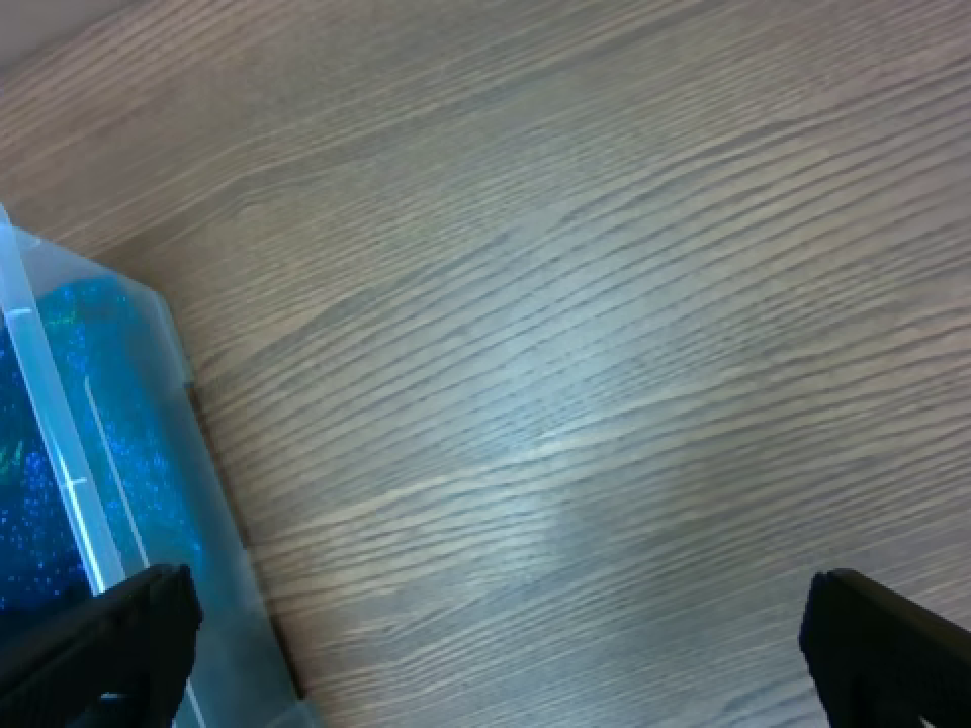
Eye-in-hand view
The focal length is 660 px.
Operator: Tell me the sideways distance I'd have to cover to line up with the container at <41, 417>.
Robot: 19.6 cm left.
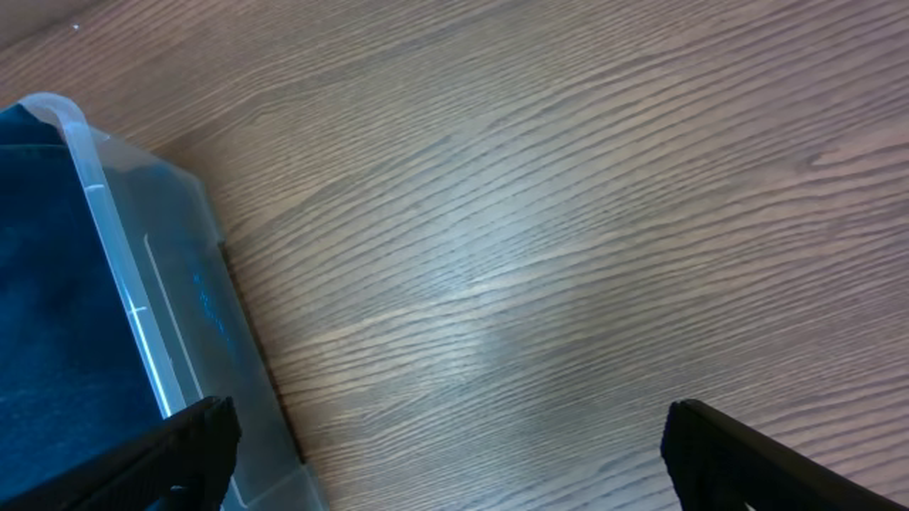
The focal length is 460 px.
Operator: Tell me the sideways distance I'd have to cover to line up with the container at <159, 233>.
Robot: 20.5 cm left.
